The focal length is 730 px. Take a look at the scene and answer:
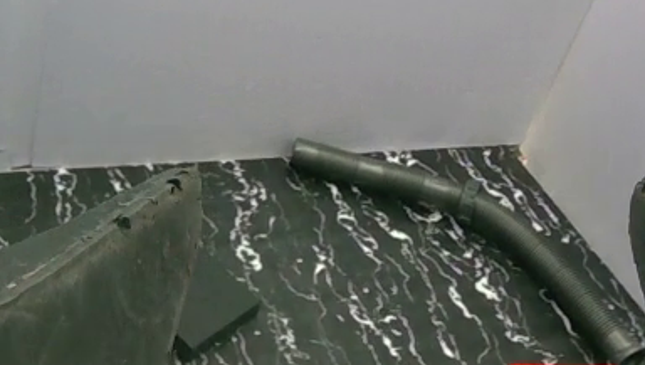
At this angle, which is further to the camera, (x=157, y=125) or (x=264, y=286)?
(x=157, y=125)

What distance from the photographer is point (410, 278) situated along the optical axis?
0.96 m

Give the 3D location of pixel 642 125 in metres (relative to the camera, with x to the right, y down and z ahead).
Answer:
(0.479, -0.083, 1.031)

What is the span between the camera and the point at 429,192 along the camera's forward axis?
1.05m

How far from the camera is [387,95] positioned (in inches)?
42.83

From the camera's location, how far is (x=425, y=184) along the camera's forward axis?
105.1 cm

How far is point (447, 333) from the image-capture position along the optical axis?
35.66 inches

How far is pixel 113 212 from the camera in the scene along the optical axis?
123mm

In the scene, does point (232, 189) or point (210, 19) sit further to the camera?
point (232, 189)

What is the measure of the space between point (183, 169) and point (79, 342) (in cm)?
90.9

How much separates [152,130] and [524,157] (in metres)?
0.66

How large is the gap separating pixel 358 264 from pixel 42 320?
34.13 inches

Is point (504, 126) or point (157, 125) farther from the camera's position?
point (504, 126)

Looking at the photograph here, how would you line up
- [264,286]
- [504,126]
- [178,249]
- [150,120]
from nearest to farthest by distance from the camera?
[178,249]
[264,286]
[150,120]
[504,126]

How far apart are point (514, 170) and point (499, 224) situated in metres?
0.21

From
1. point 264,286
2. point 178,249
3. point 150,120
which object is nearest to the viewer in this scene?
point 178,249

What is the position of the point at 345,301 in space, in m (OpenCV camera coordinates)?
(0.031, 0.142, 0.904)

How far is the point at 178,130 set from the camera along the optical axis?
38.99 inches

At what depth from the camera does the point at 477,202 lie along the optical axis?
1.05 m

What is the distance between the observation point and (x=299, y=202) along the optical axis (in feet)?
3.33

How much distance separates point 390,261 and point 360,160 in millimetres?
158

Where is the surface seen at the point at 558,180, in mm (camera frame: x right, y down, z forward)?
(405, -2, 1210)

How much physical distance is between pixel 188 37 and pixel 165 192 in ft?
2.60
